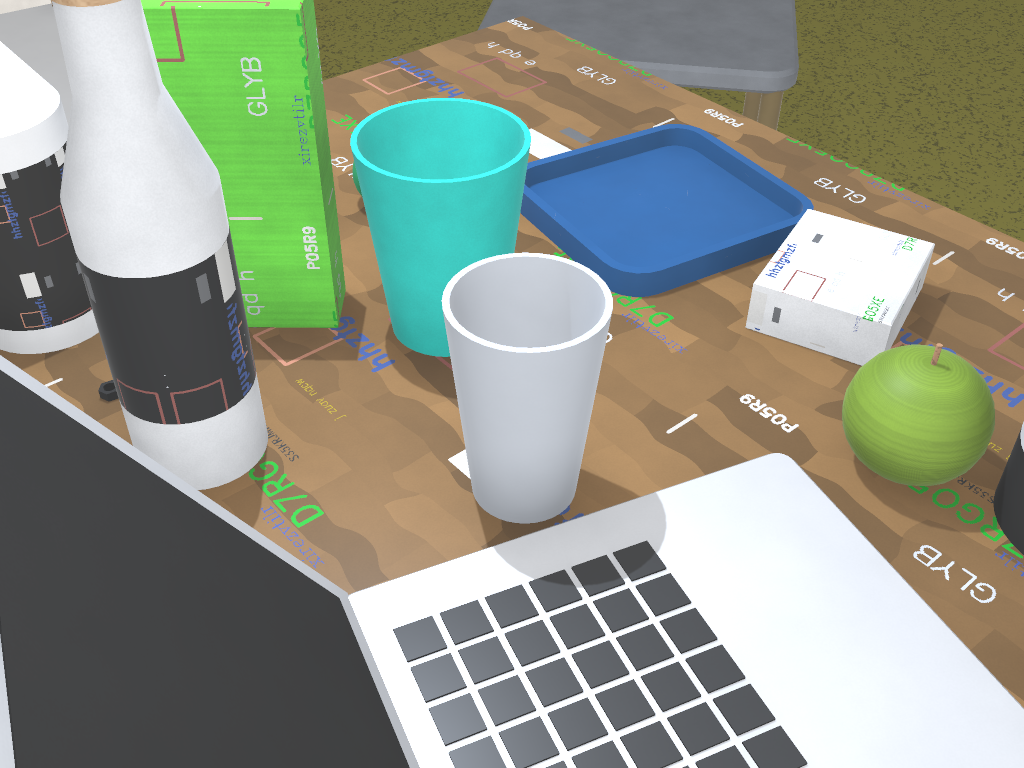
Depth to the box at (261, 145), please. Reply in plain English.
51.4 centimetres, roughly.

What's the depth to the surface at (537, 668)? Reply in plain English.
I'd estimate 40.4 centimetres.

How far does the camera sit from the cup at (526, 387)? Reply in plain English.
Maybe 41.6 centimetres.

